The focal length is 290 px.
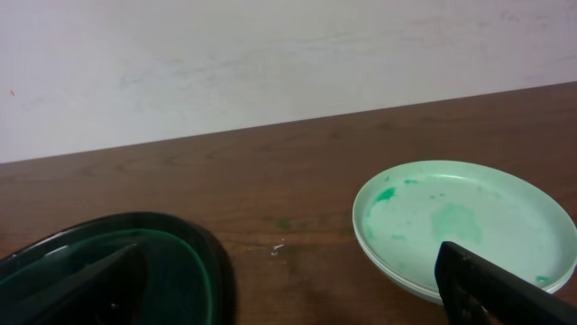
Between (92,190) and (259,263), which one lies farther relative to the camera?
(92,190)

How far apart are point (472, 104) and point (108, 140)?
0.779m

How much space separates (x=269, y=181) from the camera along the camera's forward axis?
0.450 m

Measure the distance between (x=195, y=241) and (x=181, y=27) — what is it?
0.400 m

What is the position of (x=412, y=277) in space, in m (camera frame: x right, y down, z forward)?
(0.111, 0.102, 0.256)

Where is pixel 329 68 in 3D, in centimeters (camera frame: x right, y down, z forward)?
(8.4, -17.8, 56.0)

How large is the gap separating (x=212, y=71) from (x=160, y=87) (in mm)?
118

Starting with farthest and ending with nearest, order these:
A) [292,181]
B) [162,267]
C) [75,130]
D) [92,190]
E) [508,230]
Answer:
[75,130] > [92,190] > [292,181] > [162,267] > [508,230]

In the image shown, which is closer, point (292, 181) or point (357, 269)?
point (357, 269)

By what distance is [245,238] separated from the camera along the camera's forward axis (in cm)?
35.2

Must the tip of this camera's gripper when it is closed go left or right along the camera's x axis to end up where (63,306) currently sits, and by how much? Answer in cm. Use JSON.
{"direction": "left", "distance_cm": 4.8}

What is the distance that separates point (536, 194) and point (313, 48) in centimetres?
40.4

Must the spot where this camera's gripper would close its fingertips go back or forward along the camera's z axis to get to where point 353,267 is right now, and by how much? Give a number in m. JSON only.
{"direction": "forward", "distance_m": 0.192}

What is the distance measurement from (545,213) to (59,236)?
1.838 feet

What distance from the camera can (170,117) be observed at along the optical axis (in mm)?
637

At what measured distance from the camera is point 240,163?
20.17 inches

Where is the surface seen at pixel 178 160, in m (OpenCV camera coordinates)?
(-0.208, -0.002, 0.569)

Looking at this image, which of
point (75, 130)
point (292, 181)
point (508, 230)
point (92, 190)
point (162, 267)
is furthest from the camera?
point (75, 130)

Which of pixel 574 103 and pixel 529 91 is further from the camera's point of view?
pixel 529 91

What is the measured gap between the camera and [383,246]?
0.287m

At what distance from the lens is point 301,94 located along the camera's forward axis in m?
0.590

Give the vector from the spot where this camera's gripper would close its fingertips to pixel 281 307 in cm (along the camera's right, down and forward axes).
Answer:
(-0.4, 9.8, 17.1)

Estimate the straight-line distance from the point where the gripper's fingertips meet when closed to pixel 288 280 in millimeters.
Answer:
212

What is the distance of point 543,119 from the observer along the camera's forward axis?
452 millimetres

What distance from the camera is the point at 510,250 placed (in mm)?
259

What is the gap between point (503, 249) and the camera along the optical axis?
262 millimetres

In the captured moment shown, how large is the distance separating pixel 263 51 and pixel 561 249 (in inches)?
19.56
